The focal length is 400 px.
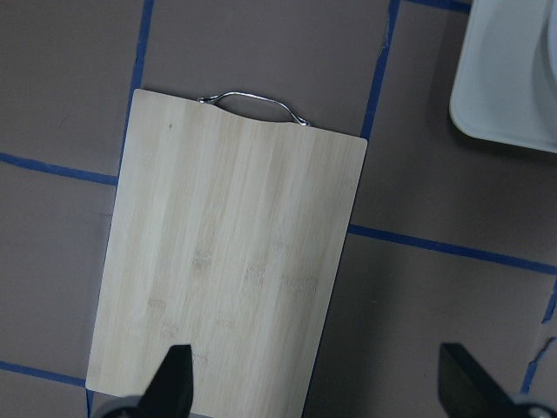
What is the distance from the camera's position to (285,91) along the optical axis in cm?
40.5

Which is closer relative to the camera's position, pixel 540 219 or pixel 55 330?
pixel 540 219

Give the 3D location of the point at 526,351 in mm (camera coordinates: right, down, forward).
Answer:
(261, 153, 429)

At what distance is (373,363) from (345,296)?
83mm

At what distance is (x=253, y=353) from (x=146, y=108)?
10.98 inches

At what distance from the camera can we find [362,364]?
17.43 inches

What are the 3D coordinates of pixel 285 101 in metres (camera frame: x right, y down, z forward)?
(0.003, -0.108, 0.406)

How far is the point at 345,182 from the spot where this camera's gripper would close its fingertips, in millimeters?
268

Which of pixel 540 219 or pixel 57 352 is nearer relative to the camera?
pixel 540 219

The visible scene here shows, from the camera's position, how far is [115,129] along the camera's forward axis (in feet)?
1.359

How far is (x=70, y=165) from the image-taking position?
1.382ft

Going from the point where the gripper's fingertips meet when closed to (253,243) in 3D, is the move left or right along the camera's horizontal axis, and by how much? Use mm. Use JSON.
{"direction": "left", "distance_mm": 41}

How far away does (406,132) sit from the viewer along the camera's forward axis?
408 mm

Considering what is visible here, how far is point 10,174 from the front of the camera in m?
0.424

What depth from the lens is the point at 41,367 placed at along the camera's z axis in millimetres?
454

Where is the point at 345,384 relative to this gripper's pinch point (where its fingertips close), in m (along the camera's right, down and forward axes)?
(0.059, 0.137, 0.286)

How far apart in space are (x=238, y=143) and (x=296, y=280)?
0.155 meters

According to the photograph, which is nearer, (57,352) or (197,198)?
(197,198)

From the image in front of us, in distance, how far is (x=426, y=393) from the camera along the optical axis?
44.6cm

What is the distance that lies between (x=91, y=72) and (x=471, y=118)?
1.260 ft

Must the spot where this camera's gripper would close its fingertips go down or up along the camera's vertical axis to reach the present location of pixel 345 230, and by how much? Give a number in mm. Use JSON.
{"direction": "up", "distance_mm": 36}

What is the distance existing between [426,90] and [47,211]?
1.355ft

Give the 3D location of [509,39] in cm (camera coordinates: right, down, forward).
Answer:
(22.1, -16.4, 39.0)

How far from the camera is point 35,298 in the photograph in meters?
0.442

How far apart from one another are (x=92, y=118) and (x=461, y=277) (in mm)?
419
